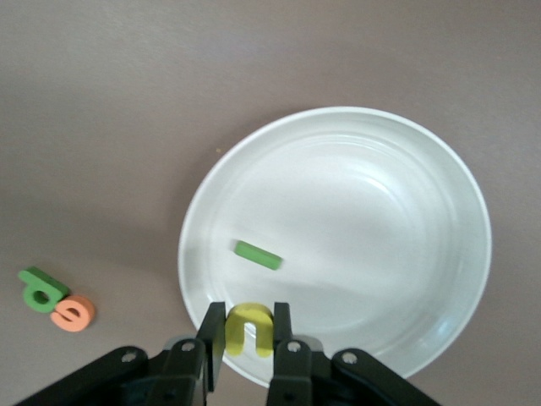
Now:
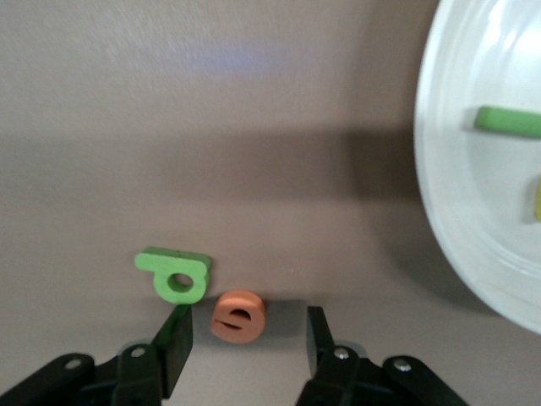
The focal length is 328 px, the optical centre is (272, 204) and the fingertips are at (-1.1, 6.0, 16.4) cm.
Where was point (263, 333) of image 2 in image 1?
[86, 328]
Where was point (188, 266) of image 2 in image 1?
[50, 290]
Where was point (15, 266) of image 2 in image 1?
out of view
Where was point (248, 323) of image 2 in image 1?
[77, 319]
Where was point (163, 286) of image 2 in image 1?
[29, 294]
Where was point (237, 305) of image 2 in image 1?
[73, 306]
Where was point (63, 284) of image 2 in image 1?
out of view
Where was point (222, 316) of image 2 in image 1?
[61, 309]
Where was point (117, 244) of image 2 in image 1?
[10, 260]
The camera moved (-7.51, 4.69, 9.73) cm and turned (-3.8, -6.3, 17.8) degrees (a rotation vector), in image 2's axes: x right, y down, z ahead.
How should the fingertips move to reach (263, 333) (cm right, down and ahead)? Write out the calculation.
In image 1: (86, 328)
Lens distortion: small
Corrected for the turn = (86, 328) rotated by (3.8, 6.3, -17.8) degrees = (174, 340)
Disparity in x = 174 - 263 = -89 px
Pixels from centre = 174 - 272 = -98 px
Depth = (focal length · move right - pixels from centre · move ahead) / disparity = (328 · (-7.51) - (-98) · 9.73) / (-89) = (-2463.28 - (-953.54)) / (-89) = -1509.74 / (-89) = 17.0 cm
Right of the camera = (x - centre x) · depth / focal length = (263 - 272) · 17.0 / 328 = -0.5 cm
Down from the camera = (y - centre y) · depth / focal length = (333 - 204) · 17.0 / 328 = 6.7 cm
From the fingertips = (right, down, depth) - fingertips = (-0.5, 6.7, 17.0) - (-1.1, 6.0, 16.4) = (0.6, 0.7, 0.6) cm
Between the fingers? maybe
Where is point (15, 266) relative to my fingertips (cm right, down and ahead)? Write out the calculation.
In image 1: out of view, so can't triangulate
Depth ≈ 15.5 cm
Right of the camera ≈ -12.3 cm
Down from the camera ≈ 2.9 cm
From the fingertips = (right, down, depth) - fingertips = (-12.3, 2.9, 15.5) - (-1.1, 6.0, 16.4) = (-11.2, -3.1, -0.9) cm
Between the fingers? no
